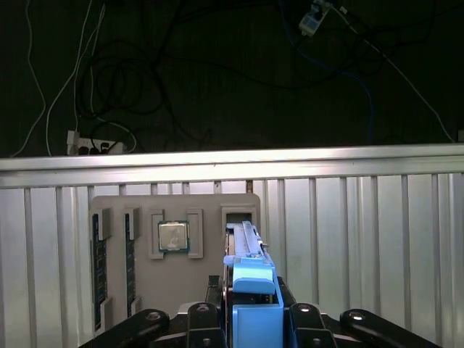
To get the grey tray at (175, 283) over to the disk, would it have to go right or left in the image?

Right.

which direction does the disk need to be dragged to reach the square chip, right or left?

Left.

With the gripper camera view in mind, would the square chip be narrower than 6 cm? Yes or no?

Yes.

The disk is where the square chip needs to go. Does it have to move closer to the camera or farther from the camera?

Closer.

